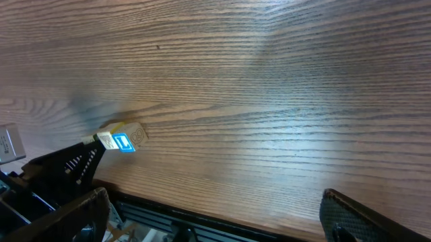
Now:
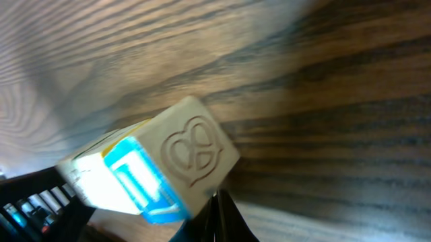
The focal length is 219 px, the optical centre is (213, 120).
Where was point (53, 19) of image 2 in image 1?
[87, 86]
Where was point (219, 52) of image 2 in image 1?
[141, 108]
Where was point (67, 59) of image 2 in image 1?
[90, 98]
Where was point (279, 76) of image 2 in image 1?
[153, 115]
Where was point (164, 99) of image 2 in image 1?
[127, 116]
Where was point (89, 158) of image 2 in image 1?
[105, 133]
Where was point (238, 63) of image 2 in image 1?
[145, 111]
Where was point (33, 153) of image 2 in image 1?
[40, 134]
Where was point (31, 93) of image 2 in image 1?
[60, 105]
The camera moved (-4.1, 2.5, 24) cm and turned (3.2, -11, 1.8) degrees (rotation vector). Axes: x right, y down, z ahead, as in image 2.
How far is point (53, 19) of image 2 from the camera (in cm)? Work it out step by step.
In image 1: (87, 86)
Lens distortion: small
Without the rotation = (87, 86) rotated by (-3.2, 11, -1.8) degrees = (138, 104)
Shift in x = 138 - 53 = 85 px
Pixels from centre = 138 - 213 = -75 px
Depth = (focal length × move right - pixels from centre × move ahead) / shift = (219 × (-4.1) - (-75) × 24) / 85 = (-897.9 - (-1800)) / 85 = 902.1 / 85 = 10.6 cm
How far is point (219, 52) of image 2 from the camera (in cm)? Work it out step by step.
In image 1: (141, 108)
Lens distortion: small
Without the rotation = (141, 108) rotated by (-3.2, 11, -1.8) degrees = (185, 122)
Shift in y = 122 - 52 = 70 px
Pixels from centre = 122 - 120 = 2 px
Depth = (focal length × move down - pixels from centre × move ahead) / shift = (219 × 2.5 - 2 × 24) / 70 = (547.5 - 48) / 70 = 499.5 / 70 = 7.1 cm
